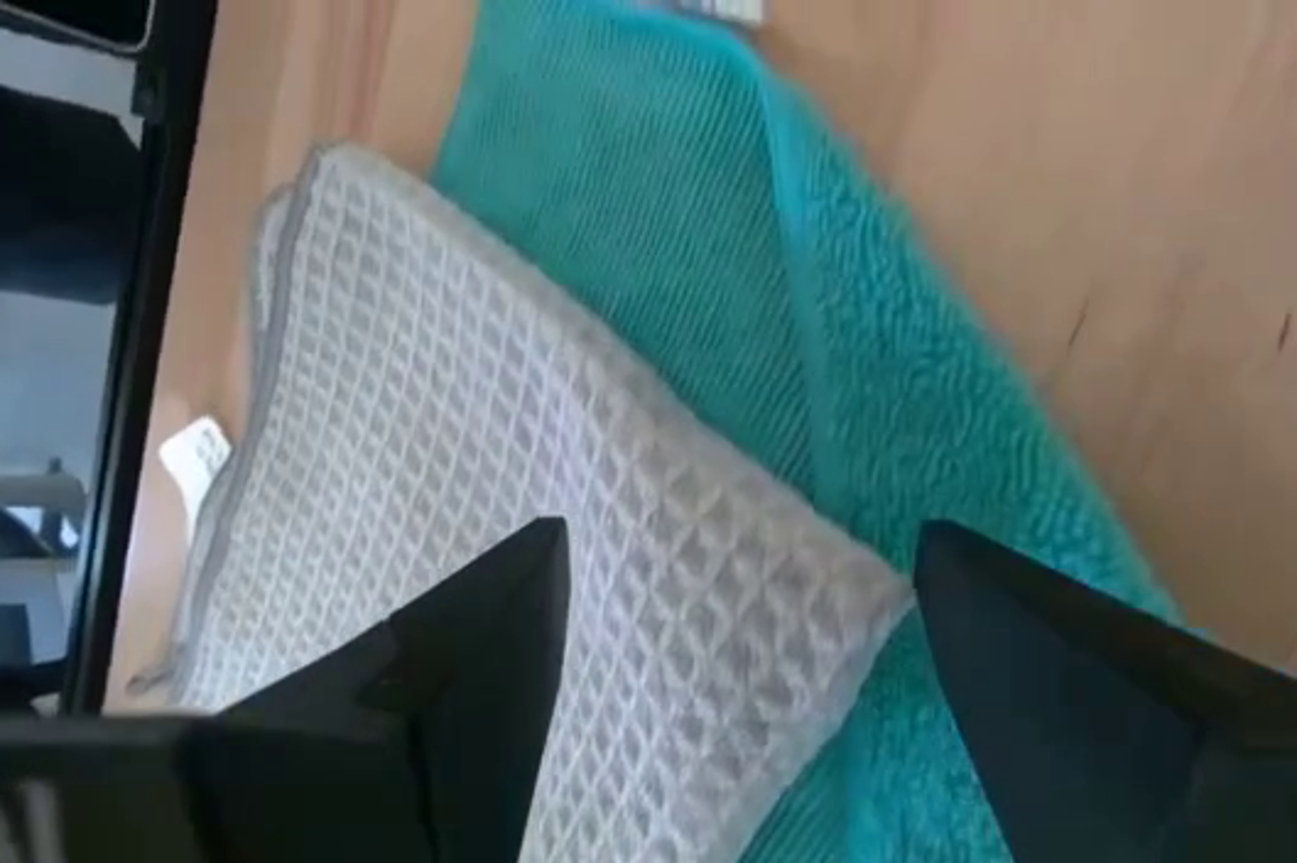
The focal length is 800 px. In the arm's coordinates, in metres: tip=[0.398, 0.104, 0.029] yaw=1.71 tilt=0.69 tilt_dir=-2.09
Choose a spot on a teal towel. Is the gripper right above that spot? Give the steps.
Teal towel: at (648, 163)
Spot straight below the gripper: (754, 570)
Error right in the picture ≈ -0.036 m
Error up in the picture ≈ 0.077 m
Picture right, in the arm's axes = (cos(yaw), sin(yaw)) = (cos(1.71), sin(1.71)) = (-0.139, 0.990)
Picture up, in the arm's axes = (-sin(yaw), cos(yaw)) = (-0.990, -0.139)
Move = error right × picture right + error up × picture up = -0.036 × (-0.139, 0.990) + 0.077 × (-0.990, -0.139) = (-0.071, -0.046) m
New position = tip + move = (0.398, 0.104) + (-0.071, -0.046) = (0.327, 0.058) m
Length of the move = √((-0.071)² + (-0.046)²) = 0.085 m
Lined up (within 0.02 m)? 0.085 ≥ 0.02, so no
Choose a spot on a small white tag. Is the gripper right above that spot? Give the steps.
Small white tag: at (197, 452)
Spot straight below the gripper: (754, 570)
Error right in the picture ≈ -0.210 m
Error up in the picture ≈ 0.020 m
Picture right, in the arm's axes = (cos(yaw), sin(yaw)) = (cos(1.71), sin(1.71)) = (-0.139, 0.990)
Picture up, in the arm's axes = (-sin(yaw), cos(yaw)) = (-0.990, -0.139)
Move = error right × picture right + error up × picture up = -0.210 × (-0.139, 0.990) + 0.020 × (-0.990, -0.139) = (0.009, -0.211) m
New position = tip + move = (0.398, 0.104) + (0.009, -0.211) = (0.407, -0.107) m
Length of the move = √(0.009² + (-0.211)²) = 0.211 m
Lined up (within 0.02 m)? 0.211 ≥ 0.02, so no
